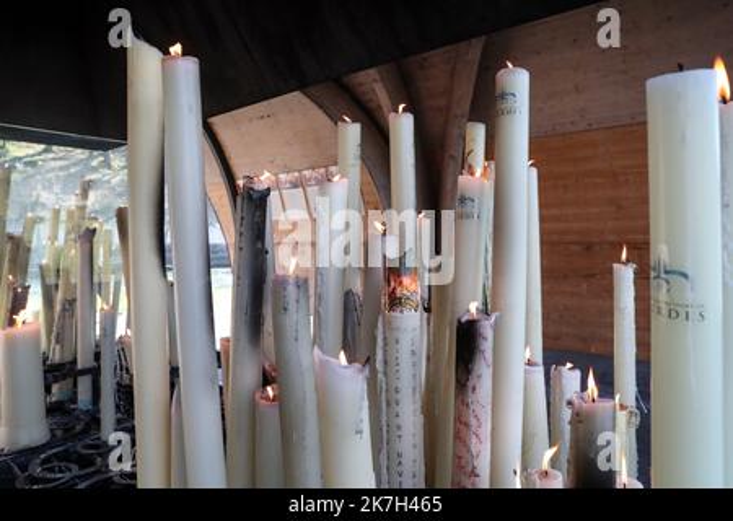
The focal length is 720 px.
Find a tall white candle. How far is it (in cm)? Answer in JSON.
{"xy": [147, 264], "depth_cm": 136.9}
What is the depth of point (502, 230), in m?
1.378
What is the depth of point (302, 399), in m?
1.329
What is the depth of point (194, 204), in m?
1.351
